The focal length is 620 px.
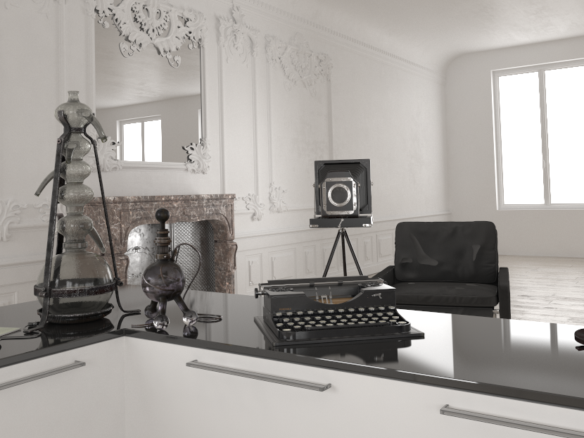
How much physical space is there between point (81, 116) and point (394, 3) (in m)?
7.50

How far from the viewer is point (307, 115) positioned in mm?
7917

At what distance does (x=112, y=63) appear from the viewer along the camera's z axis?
527 cm

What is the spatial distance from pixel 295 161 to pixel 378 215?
240 cm

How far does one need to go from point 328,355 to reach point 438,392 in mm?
251

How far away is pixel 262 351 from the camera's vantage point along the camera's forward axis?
140 cm

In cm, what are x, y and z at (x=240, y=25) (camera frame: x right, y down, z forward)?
(-56, -211, 666)

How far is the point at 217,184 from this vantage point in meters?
6.46

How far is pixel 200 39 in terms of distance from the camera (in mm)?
6201

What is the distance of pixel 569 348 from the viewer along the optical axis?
1.36 metres

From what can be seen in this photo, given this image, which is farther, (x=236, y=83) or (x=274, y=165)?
(x=274, y=165)

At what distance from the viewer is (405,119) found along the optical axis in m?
10.5

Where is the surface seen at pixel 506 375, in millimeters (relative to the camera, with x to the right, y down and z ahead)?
(391, 283, 1176)

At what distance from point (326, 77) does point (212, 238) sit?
11.1 feet

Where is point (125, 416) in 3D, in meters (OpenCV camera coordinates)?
(-0.43, 0.51, 1.66)

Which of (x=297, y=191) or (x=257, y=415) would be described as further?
(x=297, y=191)

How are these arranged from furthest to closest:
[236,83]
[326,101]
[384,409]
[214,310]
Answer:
[326,101], [236,83], [214,310], [384,409]

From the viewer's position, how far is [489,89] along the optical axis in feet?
38.3

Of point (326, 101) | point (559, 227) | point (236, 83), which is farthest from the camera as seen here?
point (559, 227)

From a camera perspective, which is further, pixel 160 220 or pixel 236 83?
pixel 236 83

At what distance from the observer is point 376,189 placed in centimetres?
956

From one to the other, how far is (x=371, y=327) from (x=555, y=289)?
686cm

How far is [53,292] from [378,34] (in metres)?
8.58
